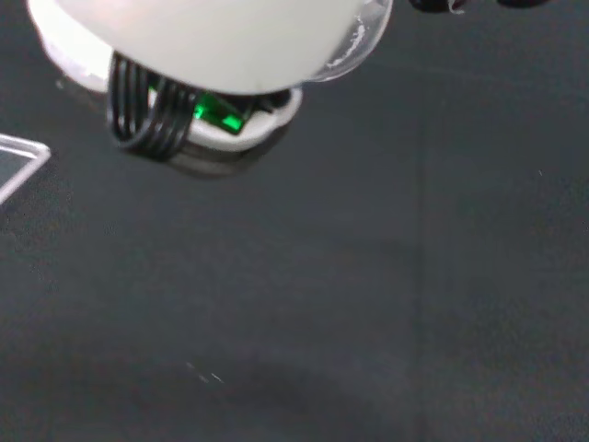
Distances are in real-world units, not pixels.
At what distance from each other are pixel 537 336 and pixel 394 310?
76mm

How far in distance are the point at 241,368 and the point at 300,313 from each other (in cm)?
4.6

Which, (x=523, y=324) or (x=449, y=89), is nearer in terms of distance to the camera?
(x=523, y=324)

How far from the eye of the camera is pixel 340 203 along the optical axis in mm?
369

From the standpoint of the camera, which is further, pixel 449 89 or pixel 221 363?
pixel 449 89

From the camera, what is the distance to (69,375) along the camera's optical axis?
26.1 centimetres

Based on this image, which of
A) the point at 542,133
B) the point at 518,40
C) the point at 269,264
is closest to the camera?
the point at 269,264

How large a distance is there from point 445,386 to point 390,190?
150 mm

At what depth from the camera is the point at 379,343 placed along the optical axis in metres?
0.289

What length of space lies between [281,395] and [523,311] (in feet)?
0.476

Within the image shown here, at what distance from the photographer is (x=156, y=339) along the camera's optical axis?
27.9 cm

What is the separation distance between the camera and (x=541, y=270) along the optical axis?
1.112ft

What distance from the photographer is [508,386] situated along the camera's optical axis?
0.277m

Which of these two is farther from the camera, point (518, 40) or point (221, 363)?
point (518, 40)

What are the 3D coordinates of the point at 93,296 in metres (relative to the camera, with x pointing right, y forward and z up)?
(-0.106, 0.296, -0.039)

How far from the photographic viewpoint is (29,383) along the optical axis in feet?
0.842

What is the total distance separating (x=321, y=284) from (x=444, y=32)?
0.373 metres

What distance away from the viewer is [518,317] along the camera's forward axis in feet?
1.017

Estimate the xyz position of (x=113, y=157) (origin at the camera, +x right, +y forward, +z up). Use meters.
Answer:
(-0.124, 0.383, 0.043)

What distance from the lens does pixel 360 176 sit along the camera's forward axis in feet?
1.286

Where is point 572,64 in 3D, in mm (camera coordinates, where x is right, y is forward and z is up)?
(266, 548, 152)

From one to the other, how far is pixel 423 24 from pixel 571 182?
10.36 inches

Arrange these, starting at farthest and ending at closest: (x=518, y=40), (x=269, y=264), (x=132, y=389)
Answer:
(x=518, y=40), (x=269, y=264), (x=132, y=389)
